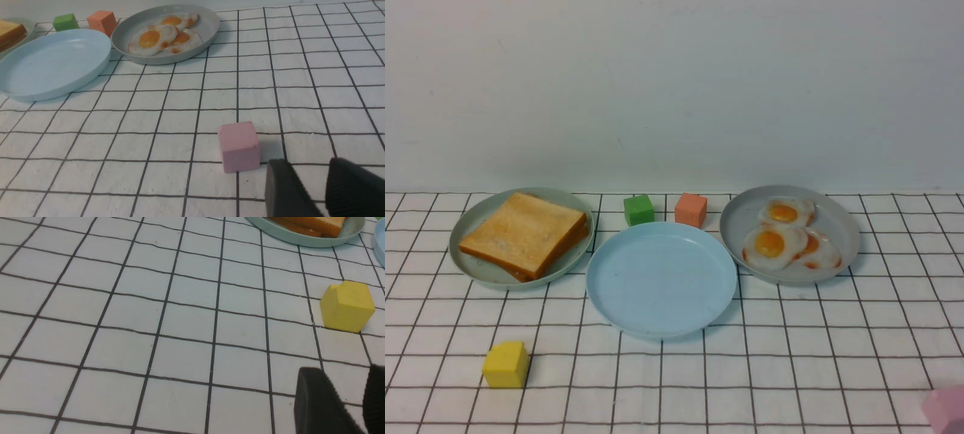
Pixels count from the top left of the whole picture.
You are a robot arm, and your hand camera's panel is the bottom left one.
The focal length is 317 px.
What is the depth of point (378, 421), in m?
0.107
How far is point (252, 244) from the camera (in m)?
0.385
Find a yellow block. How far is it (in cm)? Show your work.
Position in the image: (347, 307)
Opposite edges: (320, 301), (375, 310)
Size in pixels = √((375 − 320)² + (310 − 301)²) = 56 px
Real size ≈ 5.3 cm
Distance from the camera = focal length × real size / size in pixels = 317 × 5.3 / 56 = 30.0 cm
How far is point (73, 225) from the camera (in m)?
0.345
